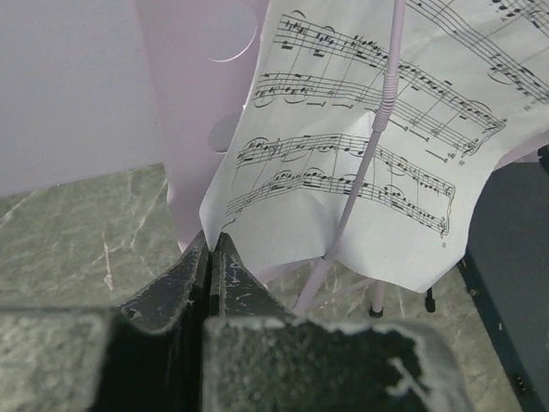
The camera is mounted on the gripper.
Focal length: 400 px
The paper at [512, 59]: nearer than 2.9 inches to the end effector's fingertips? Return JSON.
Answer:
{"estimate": false}
